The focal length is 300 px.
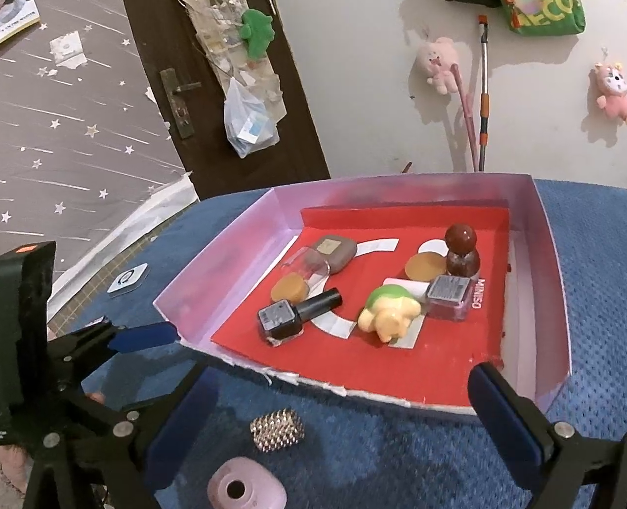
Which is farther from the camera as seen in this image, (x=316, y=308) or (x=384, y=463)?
(x=316, y=308)

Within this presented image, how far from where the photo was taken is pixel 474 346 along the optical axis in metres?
0.19

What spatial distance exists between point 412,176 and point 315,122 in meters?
1.35

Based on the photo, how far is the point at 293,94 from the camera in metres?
1.34

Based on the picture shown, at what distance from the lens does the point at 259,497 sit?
5.18 inches

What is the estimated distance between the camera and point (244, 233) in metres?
0.36

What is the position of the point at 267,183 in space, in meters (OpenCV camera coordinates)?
(-0.198, -0.299, 1.251)

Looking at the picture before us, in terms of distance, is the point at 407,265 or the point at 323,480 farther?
the point at 407,265

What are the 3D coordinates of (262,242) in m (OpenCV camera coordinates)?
(-0.066, -0.016, 0.390)

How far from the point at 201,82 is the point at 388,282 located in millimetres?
1029

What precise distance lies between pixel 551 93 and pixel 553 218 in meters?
1.04

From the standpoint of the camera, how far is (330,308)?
268mm

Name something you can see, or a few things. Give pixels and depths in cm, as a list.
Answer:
- small card (127, 277): 48.8 cm

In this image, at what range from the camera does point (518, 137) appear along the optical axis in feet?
3.28

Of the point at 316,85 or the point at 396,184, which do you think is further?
the point at 316,85

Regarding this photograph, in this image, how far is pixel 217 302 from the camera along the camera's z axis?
1.056ft

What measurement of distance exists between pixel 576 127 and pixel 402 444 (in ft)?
4.52

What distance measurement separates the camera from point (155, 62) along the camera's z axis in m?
0.74
